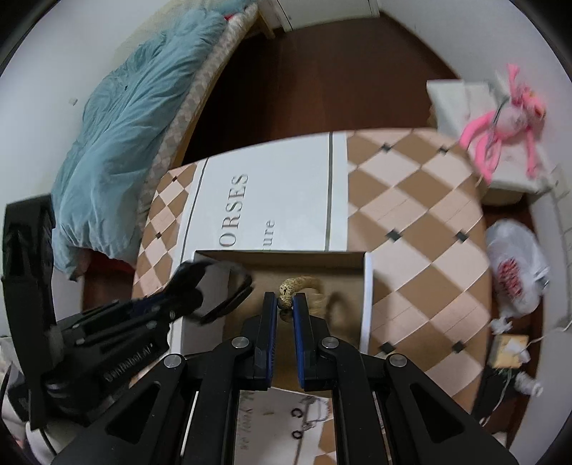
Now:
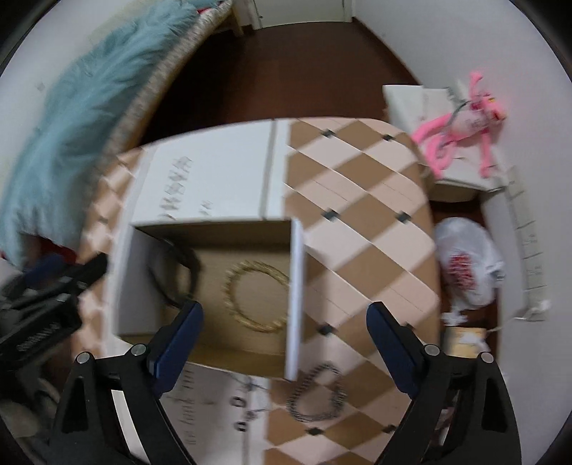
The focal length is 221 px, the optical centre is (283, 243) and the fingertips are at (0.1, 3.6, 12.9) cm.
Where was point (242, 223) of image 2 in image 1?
[312, 254]
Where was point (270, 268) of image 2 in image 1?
[332, 290]
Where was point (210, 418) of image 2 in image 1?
[267, 426]
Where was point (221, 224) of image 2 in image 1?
[290, 254]
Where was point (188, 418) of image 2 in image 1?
[246, 426]
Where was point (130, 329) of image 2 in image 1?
[194, 347]
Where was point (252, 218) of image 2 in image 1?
[321, 245]
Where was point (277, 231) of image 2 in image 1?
[345, 258]
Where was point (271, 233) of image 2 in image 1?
[337, 259]
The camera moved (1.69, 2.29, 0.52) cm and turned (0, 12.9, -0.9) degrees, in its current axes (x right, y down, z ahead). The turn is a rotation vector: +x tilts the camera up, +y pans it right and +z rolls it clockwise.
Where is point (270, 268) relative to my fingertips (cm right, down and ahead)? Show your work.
Match in image 1: (332, 290)
Lens distortion: too large to triangulate
Estimated depth ~ 22.0 cm
Right of the camera = (x - centre x) * depth / focal length = (270 - 283) * 22.0 / 221 = -1.3 cm
Down from the camera = (y - centre y) * depth / focal length = (268 - 243) * 22.0 / 221 = 2.5 cm
From the fingertips = (right, down, depth) - fingertips = (-1.3, 2.5, 22.0) - (0.1, 3.6, 12.9) = (-1.4, -1.1, 9.1) cm
Would the fingertips close on that exact spot? no
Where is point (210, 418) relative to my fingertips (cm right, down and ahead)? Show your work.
Match in image 1: (267, 426)
Lens distortion: too large to triangulate
Estimated depth ~ 18.7 cm
Right of the camera ~ -8.7 cm
Down from the camera ~ 20.5 cm
From the fingertips = (right, down, depth) - fingertips = (-8.7, 20.5, 18.7) - (0.1, 3.6, 12.9) = (-8.8, 16.9, 5.8) cm
Would the fingertips close on that exact spot? no
